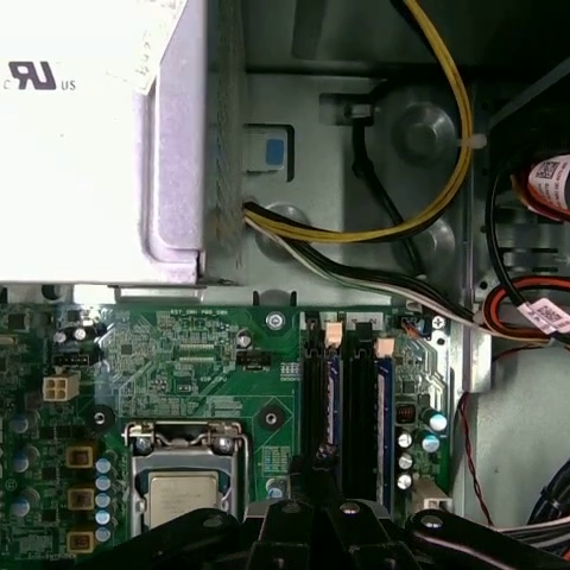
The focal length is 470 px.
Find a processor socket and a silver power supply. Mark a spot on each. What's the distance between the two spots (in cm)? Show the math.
Processor socket: at (183, 493), depth ~ 20.2 cm
Silver power supply: at (35, 131), depth ~ 6.5 cm
Offset in the image plane ~ 11.1 cm
Depth offset = 20.2 - 6.5 = 13.7 cm
Distance = sqrt(offset in the image plane**2 + depth offset**2) = sqrt(11.1**2 + 13.7**2) = 17.6 cm
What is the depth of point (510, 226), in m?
0.218
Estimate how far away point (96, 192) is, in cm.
6.6
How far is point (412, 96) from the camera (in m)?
0.221
